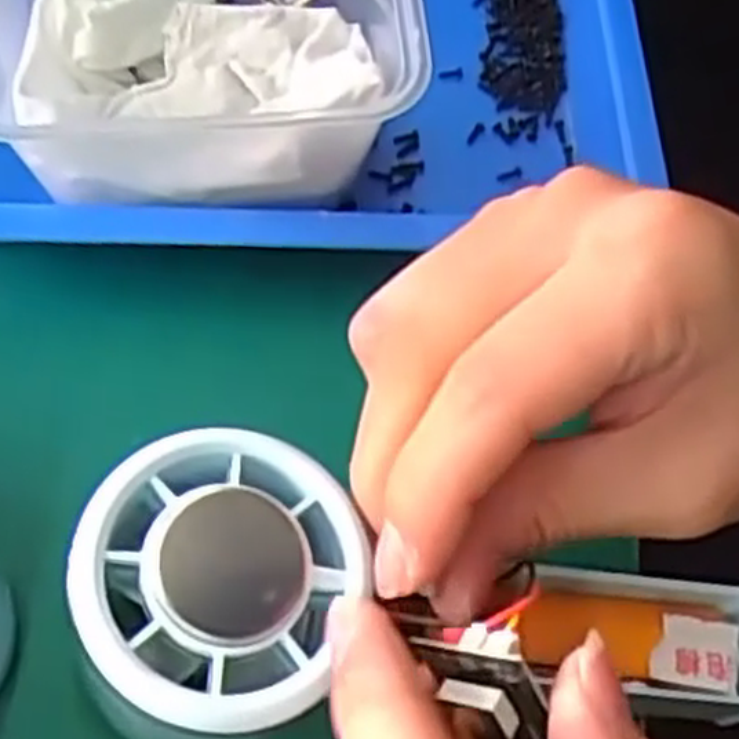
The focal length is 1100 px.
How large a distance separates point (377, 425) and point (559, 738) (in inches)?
2.61

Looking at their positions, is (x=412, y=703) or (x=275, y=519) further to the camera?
(x=275, y=519)

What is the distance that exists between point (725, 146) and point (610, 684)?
40.0 centimetres

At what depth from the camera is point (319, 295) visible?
291mm

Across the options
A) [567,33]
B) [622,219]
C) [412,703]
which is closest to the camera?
[412,703]

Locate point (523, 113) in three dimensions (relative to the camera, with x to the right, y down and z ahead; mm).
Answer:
(47, -78, 333)

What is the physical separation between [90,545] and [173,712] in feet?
0.113

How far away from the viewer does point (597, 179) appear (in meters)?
0.216

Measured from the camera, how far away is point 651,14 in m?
0.516

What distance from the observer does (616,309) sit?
0.195m

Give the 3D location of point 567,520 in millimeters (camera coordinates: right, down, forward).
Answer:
(39, 30, 222)

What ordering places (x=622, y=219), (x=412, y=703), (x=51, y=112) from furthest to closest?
1. (x=51, y=112)
2. (x=622, y=219)
3. (x=412, y=703)

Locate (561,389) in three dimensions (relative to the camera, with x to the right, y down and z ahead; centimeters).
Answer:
(3.4, 0.3, 19.6)

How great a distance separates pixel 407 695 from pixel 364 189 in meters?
0.173

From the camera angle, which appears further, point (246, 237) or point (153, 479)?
point (246, 237)

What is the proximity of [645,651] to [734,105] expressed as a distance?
358 mm

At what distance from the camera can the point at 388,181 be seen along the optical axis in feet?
1.050

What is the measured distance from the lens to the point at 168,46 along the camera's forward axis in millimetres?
305

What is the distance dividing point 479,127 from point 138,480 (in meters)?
0.169

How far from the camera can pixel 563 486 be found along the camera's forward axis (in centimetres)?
21.9

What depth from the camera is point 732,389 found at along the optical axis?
212 millimetres

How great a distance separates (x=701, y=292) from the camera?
7.80 inches

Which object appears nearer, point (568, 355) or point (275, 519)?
point (568, 355)
